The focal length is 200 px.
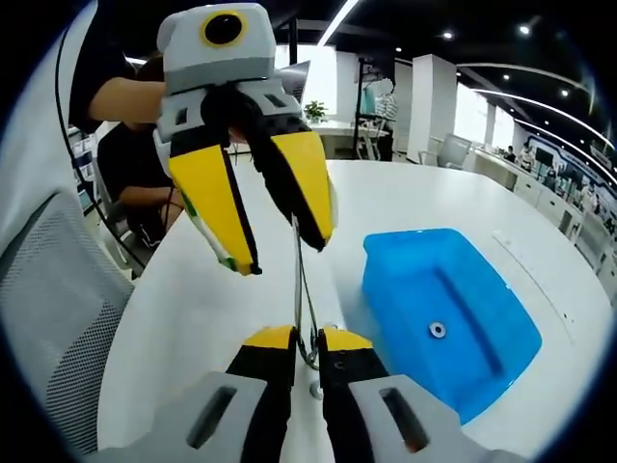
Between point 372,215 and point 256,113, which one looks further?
point 372,215

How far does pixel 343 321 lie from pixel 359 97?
182.7 cm

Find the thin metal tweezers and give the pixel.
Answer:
(300, 280)

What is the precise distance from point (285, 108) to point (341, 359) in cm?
12.5

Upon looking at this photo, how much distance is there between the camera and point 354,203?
1.160 ft

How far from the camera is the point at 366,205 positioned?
0.345m

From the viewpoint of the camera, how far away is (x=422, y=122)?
10.350 ft

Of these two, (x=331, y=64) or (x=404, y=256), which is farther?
(x=331, y=64)

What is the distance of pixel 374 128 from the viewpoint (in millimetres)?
1971

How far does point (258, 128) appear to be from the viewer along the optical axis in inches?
3.25

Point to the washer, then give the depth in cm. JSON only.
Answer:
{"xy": [439, 331], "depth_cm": 13.8}

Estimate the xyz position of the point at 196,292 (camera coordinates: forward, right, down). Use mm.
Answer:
(182, -118, 59)

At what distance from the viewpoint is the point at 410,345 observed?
10.5cm

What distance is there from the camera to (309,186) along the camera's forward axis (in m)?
0.074

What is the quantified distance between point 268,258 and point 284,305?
0.069m

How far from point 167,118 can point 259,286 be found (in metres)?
0.167

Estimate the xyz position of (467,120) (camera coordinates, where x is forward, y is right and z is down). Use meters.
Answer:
(3.238, 3.856, -2.825)

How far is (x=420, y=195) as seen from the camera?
399 millimetres

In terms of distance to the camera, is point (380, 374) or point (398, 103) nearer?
point (380, 374)
